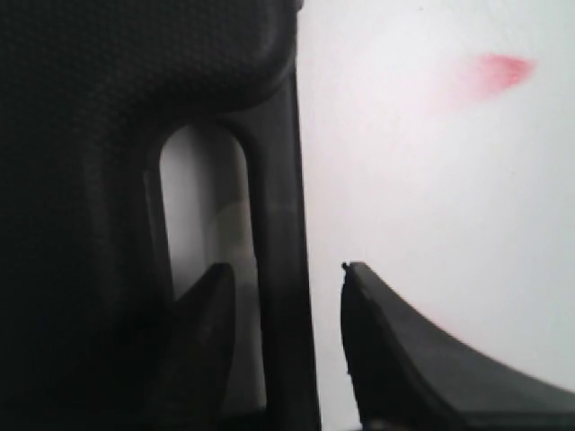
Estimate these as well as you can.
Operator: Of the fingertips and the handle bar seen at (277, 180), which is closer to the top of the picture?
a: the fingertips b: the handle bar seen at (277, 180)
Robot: b
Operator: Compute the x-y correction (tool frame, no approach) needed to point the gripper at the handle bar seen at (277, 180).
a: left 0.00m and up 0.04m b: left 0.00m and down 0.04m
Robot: a
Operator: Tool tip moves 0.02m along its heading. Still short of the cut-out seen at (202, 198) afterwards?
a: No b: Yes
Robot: b
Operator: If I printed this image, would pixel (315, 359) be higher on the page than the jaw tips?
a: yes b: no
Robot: b
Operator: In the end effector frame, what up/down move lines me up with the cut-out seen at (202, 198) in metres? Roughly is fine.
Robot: up 0.02m
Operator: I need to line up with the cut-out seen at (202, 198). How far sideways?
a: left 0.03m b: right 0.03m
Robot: a
